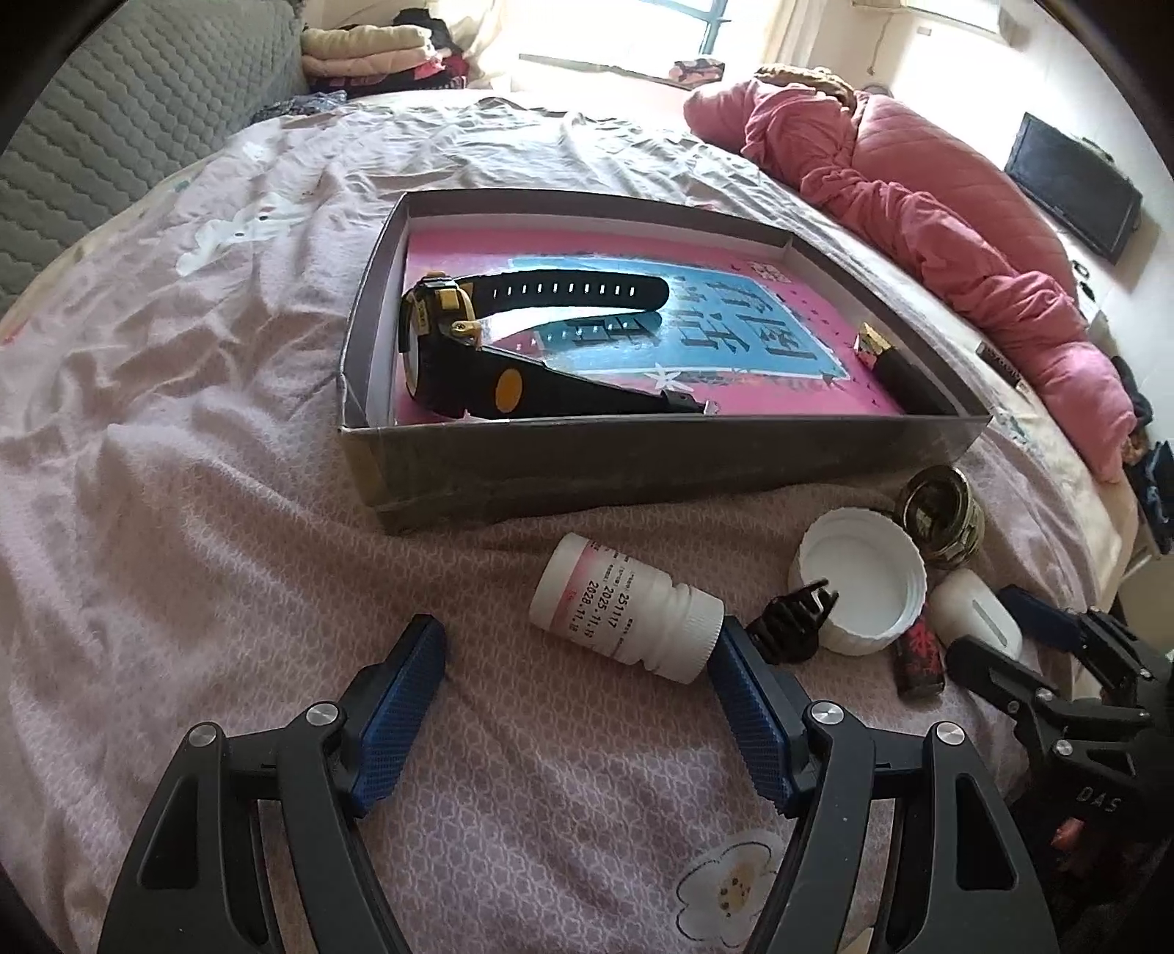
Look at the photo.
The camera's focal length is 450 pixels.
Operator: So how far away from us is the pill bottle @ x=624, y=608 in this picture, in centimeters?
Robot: 10.4 centimeters
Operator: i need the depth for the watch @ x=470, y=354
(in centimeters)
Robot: 11.4 centimeters
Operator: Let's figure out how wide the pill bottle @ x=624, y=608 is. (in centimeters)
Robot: 2.5 centimeters
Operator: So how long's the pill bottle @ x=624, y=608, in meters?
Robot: 0.045 meters
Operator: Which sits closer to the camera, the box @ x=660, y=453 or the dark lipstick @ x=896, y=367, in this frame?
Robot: The box
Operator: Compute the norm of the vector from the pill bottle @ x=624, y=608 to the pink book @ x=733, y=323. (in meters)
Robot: 0.176 meters
